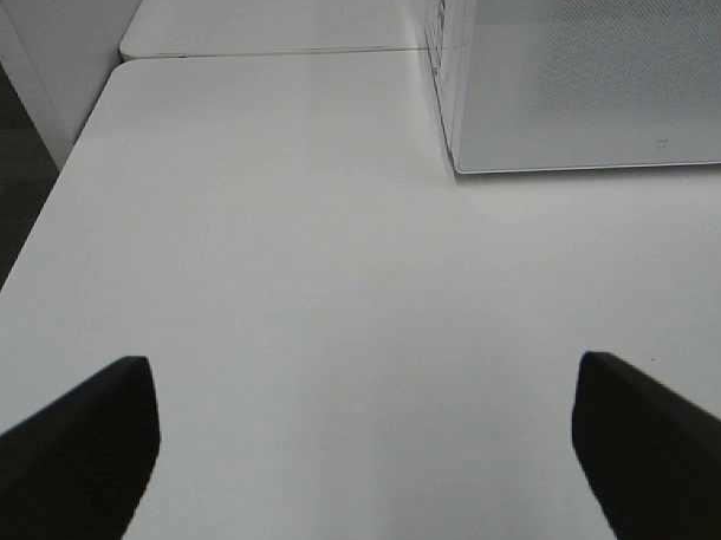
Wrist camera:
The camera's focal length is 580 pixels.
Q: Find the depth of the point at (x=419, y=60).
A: 64.5 cm from the camera.
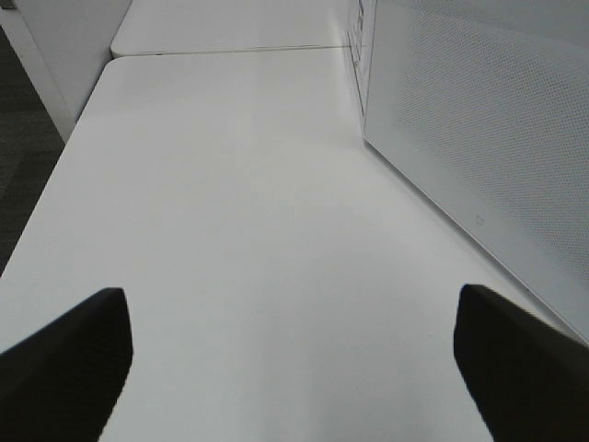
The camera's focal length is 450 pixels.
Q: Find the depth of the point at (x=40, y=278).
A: 41.9 cm from the camera.
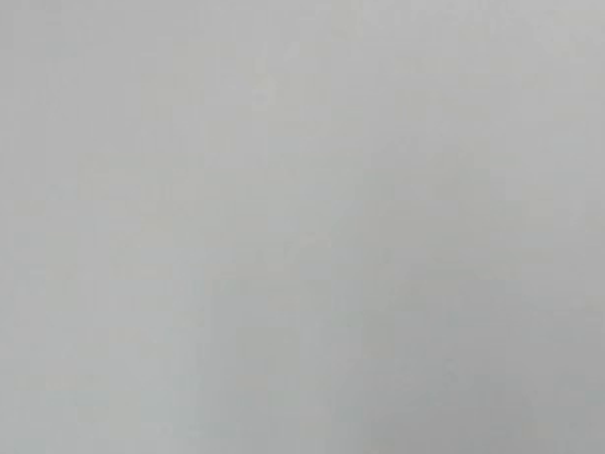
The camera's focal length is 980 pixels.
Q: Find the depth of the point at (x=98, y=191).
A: 40.6 cm from the camera.
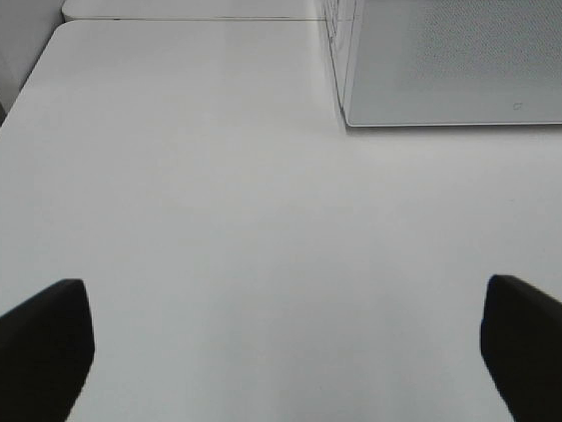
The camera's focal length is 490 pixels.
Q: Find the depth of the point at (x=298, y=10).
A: 67.9 cm from the camera.
